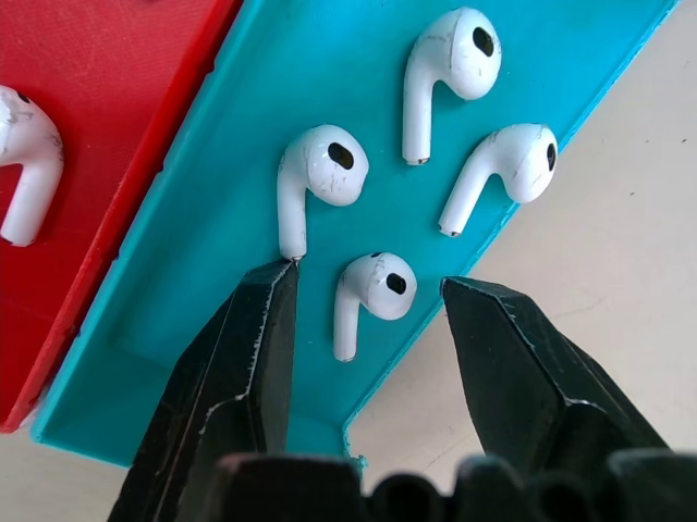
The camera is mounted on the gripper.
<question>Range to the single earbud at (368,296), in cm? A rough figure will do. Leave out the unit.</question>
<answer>10</answer>
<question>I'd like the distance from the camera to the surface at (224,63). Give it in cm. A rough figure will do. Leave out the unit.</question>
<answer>6</answer>
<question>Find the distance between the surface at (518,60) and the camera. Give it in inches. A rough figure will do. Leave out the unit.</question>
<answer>4</answer>
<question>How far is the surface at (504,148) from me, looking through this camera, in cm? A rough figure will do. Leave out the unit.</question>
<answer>9</answer>
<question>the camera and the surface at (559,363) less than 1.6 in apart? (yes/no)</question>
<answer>No.</answer>
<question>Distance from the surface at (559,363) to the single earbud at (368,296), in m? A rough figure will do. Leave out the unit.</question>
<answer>0.04</answer>
